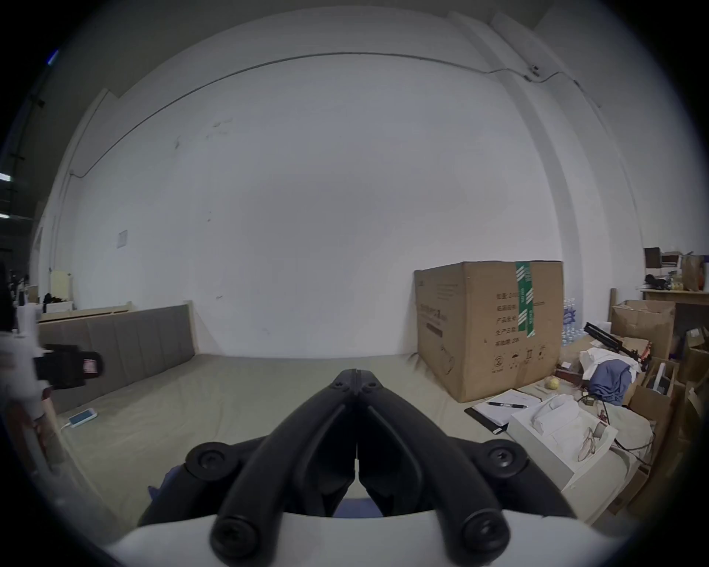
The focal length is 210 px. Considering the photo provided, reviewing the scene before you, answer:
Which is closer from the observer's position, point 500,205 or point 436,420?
point 436,420

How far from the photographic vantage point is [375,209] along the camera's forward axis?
1.22 m

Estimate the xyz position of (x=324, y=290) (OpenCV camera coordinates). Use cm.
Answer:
(-17.2, 3.9, 121.8)

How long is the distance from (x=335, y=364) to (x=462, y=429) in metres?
0.75

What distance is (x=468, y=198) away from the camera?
1211mm

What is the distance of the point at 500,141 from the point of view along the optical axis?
1.20m

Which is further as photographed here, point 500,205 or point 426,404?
point 500,205

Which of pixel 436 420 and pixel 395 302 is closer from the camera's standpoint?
pixel 436 420

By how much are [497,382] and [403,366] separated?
1.629 feet

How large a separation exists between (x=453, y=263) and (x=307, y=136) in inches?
51.54

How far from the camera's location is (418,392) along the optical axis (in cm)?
72.1

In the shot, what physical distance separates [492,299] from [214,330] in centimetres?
156.6

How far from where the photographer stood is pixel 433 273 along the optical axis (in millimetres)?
890

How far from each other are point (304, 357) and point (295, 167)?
1218 mm

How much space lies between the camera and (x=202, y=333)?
1214 millimetres

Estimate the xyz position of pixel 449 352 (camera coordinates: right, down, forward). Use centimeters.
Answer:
(36.7, 26.3, 72.9)

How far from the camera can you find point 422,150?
1.21 meters

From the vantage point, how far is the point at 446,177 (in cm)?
121.3

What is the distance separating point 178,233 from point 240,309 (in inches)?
32.15

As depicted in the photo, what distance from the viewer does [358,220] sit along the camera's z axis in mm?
1218

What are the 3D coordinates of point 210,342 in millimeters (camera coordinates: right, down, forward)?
(-1007, 406, 1214)

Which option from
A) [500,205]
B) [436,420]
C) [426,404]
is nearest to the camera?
[436,420]

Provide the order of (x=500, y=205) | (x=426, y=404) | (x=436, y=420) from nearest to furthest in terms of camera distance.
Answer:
(x=436, y=420) → (x=426, y=404) → (x=500, y=205)
